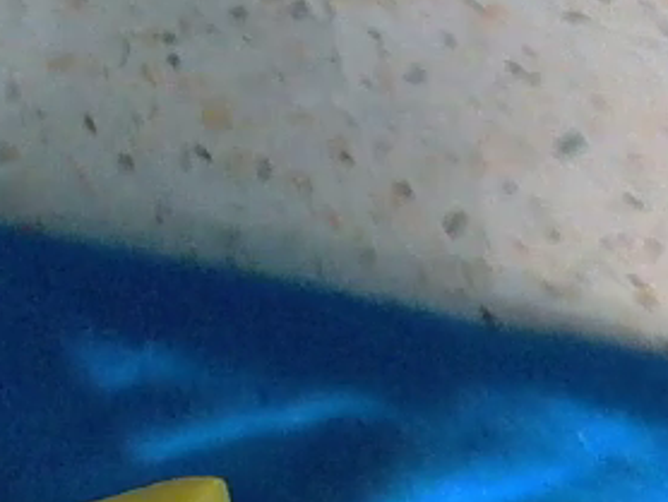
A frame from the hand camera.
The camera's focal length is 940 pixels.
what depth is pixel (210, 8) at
It's 111 millimeters away.
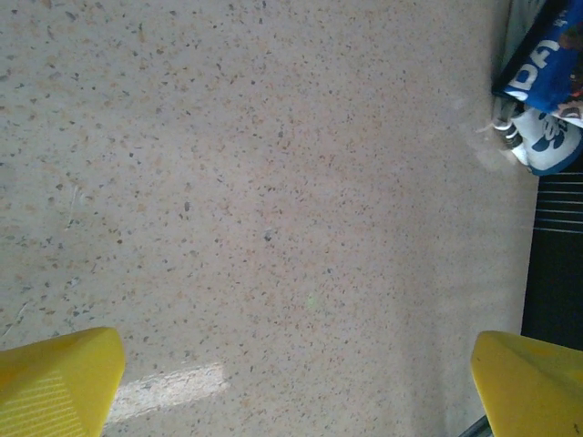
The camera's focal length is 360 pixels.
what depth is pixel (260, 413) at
It's 258 millimeters away.
